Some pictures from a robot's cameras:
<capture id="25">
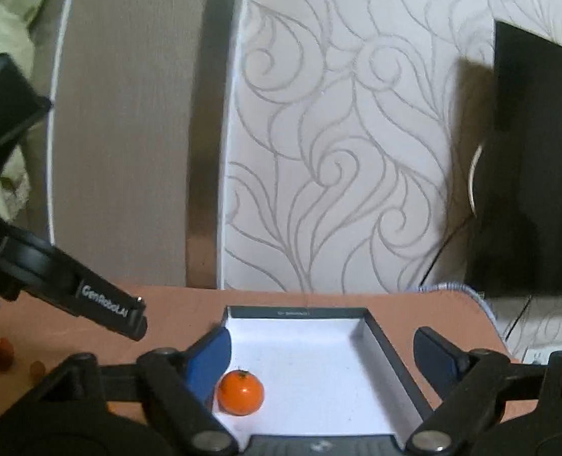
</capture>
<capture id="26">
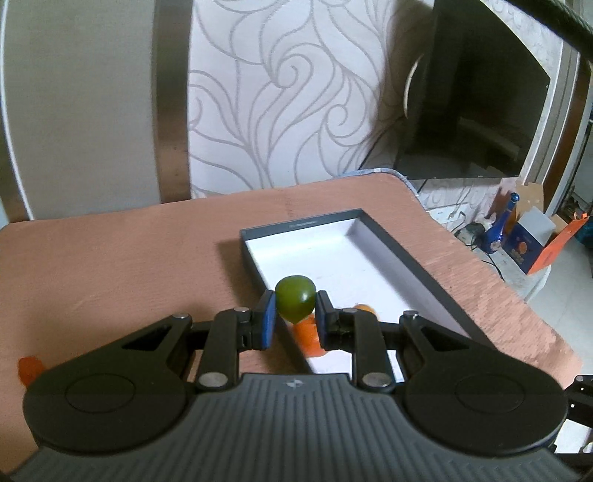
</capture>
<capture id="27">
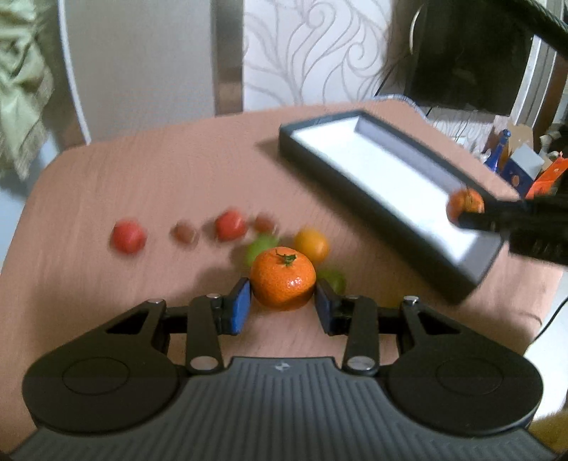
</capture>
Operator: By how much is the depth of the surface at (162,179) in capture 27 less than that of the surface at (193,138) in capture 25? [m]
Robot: 0.271 m.
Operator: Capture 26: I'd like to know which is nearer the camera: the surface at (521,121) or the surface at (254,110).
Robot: The surface at (254,110).
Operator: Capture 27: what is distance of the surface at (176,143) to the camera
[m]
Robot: Approximately 0.380 m.
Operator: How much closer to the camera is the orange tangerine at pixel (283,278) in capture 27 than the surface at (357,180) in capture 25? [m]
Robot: 0.519 m.
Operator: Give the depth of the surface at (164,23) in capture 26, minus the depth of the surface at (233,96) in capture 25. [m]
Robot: -0.354 m.
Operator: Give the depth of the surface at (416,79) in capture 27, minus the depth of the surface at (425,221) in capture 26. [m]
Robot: 0.114 m.
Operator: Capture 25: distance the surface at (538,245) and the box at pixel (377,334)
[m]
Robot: Approximately 0.460 m.
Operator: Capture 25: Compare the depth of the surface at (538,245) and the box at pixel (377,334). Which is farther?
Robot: The surface at (538,245).
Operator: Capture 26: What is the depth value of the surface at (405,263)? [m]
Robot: Approximately 0.312 m.
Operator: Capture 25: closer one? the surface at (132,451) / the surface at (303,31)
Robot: The surface at (132,451).
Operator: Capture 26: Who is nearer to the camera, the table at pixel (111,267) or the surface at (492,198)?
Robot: The table at pixel (111,267).
